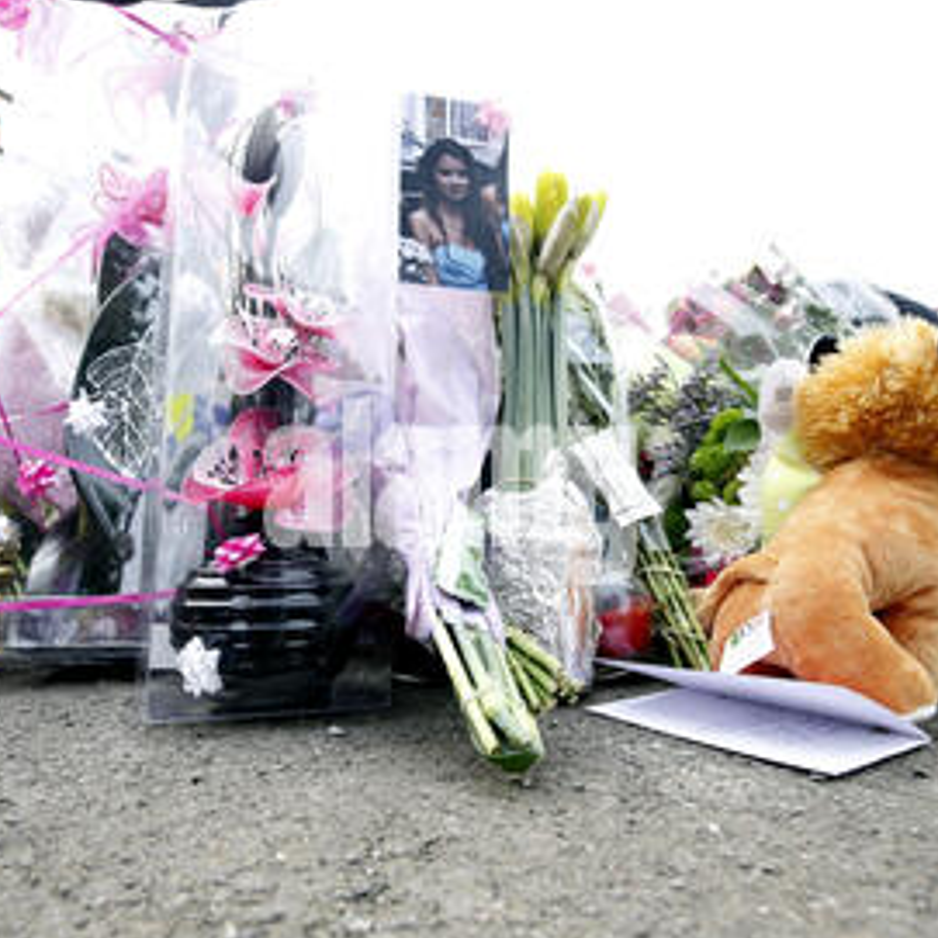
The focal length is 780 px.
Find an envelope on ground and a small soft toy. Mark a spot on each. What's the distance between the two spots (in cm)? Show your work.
Envelope on ground: pixel (773, 718), depth ≈ 47.4 cm
Small soft toy: pixel (870, 517), depth ≈ 46.9 cm
Gap across the image ≈ 13.4 cm
Depth gap = 47.4 - 46.9 = 0.5 cm
Total distance = sqrt(gap across the image^2 + depth gap^2) = sqrt(13.4^2 + 0.5^2) = 13.4 cm
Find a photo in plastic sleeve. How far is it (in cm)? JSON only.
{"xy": [455, 195], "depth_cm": 54.1}
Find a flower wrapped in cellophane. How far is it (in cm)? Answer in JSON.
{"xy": [271, 403], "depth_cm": 48.7}
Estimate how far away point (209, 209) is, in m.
0.490
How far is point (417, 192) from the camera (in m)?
0.535
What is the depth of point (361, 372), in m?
0.498
